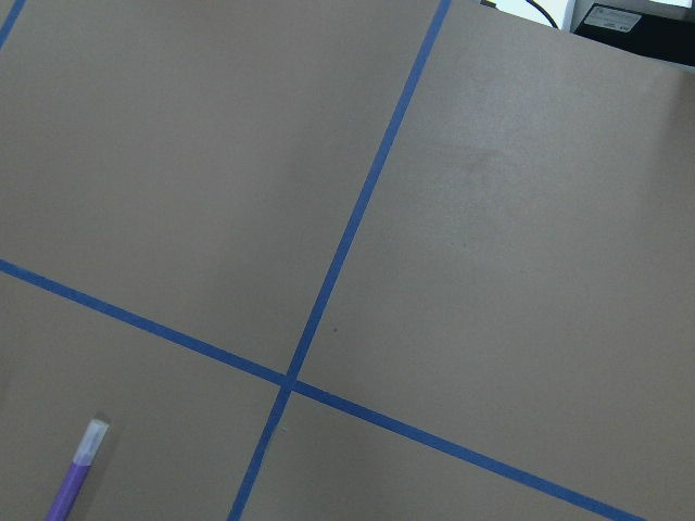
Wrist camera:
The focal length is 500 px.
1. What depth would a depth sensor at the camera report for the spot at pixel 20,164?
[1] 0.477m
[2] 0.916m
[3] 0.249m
[1] 0.477m
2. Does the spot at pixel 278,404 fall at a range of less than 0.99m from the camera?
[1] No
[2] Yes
[2] Yes
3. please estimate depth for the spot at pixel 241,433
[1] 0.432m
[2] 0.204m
[1] 0.432m
